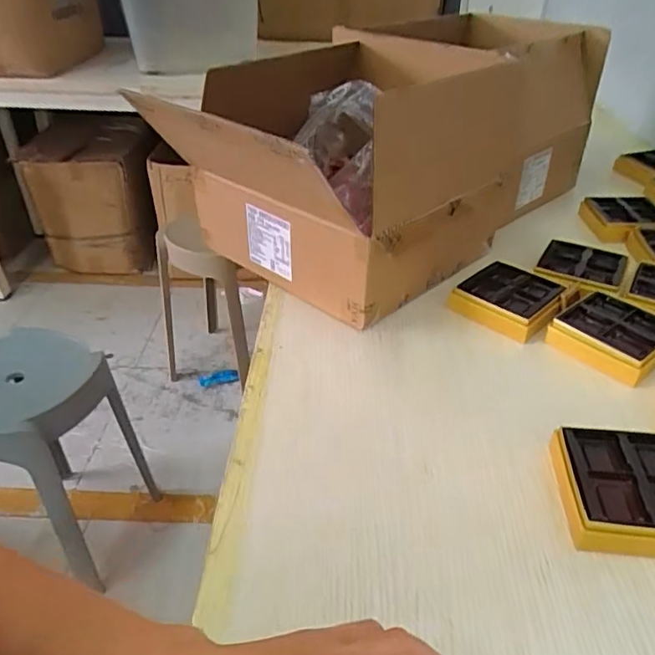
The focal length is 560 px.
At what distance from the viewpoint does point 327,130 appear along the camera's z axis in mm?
755

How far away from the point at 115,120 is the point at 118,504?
161.0 centimetres

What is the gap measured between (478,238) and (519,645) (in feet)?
1.567

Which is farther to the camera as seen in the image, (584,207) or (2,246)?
(2,246)

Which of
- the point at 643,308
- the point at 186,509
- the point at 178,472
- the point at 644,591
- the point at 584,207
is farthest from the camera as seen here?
the point at 178,472

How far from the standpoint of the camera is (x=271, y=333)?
611 mm

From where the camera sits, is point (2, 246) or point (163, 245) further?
point (2, 246)

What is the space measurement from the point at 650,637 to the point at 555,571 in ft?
0.210

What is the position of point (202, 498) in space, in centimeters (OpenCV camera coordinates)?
(-30.6, 41.9, 138.5)

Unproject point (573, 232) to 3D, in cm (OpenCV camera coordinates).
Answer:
(38.4, -14.9, 87.8)

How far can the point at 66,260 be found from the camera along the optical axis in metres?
2.397

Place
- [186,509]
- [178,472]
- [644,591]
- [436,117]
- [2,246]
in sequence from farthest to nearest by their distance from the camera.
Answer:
[2,246] > [178,472] > [186,509] > [436,117] > [644,591]

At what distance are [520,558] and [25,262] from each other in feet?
8.471

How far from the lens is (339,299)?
2.013 feet

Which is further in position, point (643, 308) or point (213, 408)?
point (213, 408)

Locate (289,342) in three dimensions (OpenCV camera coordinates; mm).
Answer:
(-41, 16, 597)

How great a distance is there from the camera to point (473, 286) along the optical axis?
65.1cm

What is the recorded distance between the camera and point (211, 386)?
5.630 feet

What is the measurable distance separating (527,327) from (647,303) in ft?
0.486

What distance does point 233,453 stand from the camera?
0.469 m

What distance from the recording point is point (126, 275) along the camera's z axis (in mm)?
2368

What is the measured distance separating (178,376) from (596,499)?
1.522 metres

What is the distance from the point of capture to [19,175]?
2320 millimetres
